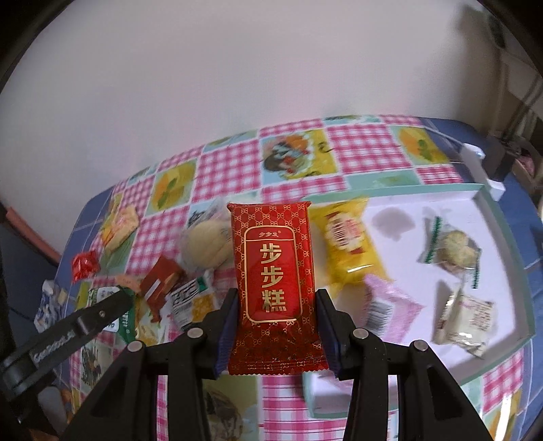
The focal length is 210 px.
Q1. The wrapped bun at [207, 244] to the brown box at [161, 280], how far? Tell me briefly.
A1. It comes to 82 mm.

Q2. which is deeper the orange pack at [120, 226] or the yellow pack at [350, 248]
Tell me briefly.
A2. The orange pack is farther.

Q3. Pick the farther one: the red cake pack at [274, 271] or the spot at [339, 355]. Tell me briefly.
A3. The red cake pack at [274, 271] is more distant.

